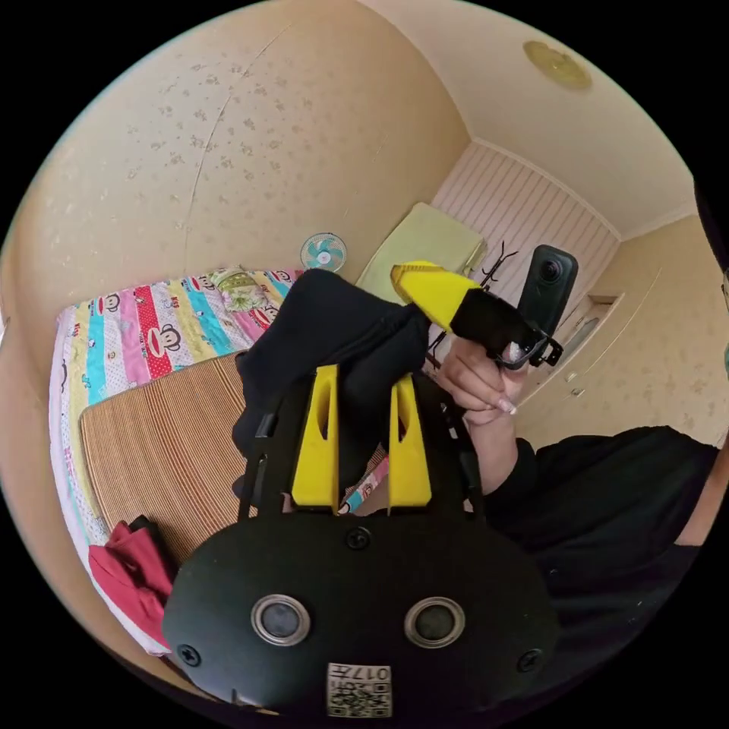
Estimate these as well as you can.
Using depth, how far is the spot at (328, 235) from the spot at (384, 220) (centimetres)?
97.8 centimetres
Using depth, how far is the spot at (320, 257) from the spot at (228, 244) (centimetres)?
66.9 centimetres
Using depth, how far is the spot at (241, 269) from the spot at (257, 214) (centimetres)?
38.5 centimetres
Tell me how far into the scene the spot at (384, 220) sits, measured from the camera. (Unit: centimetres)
194.1 centimetres
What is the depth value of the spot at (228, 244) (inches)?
41.9 inches
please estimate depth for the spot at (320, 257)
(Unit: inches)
57.1 inches
